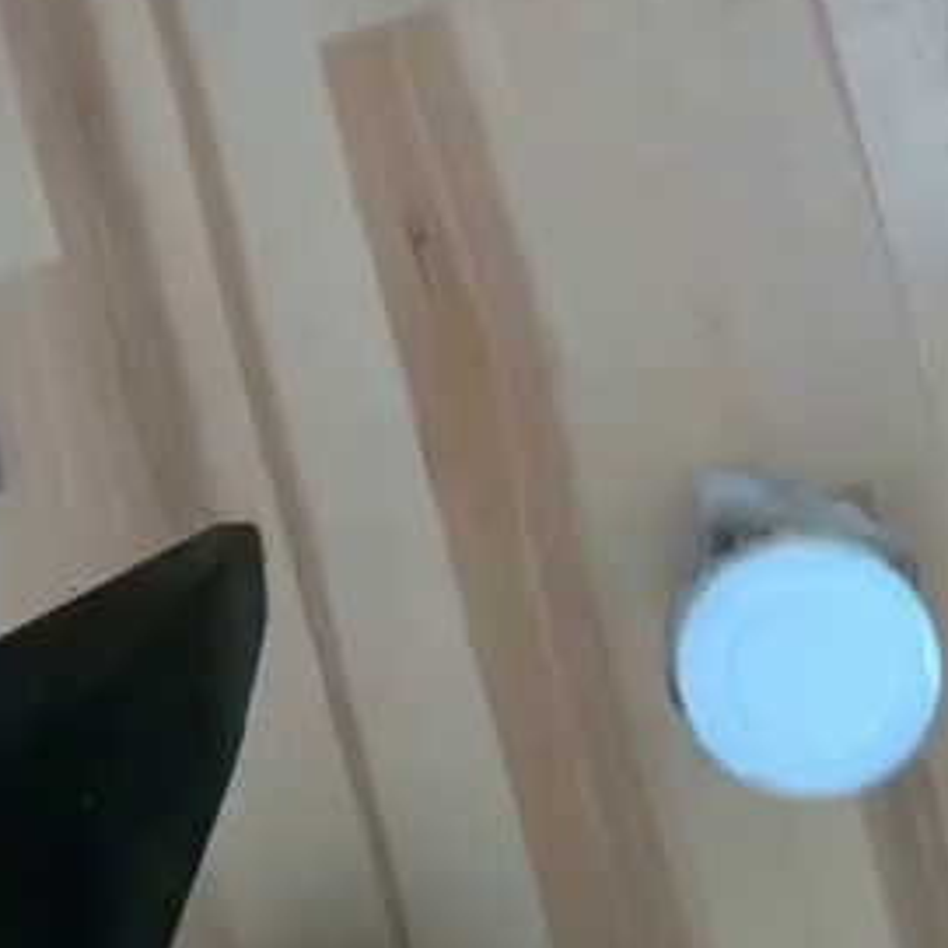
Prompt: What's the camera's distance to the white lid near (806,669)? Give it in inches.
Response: 7.4

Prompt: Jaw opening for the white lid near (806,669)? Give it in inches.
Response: 1.7

